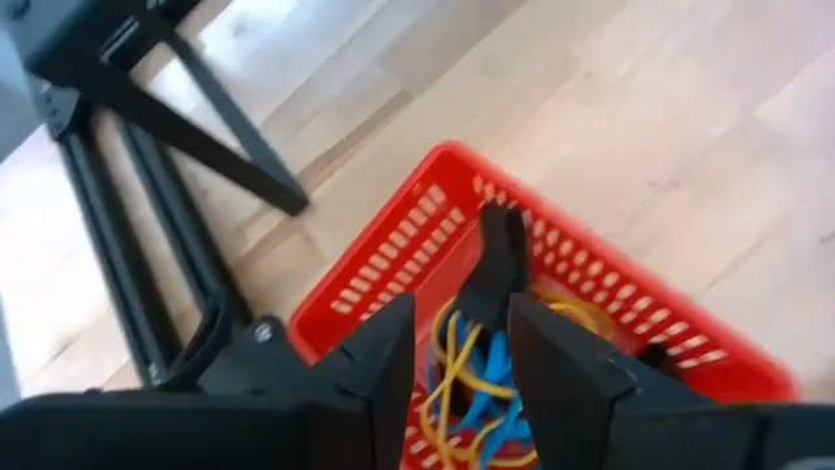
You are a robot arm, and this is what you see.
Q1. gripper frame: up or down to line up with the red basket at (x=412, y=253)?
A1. down

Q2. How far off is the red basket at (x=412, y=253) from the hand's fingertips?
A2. approx. 10.8 centimetres

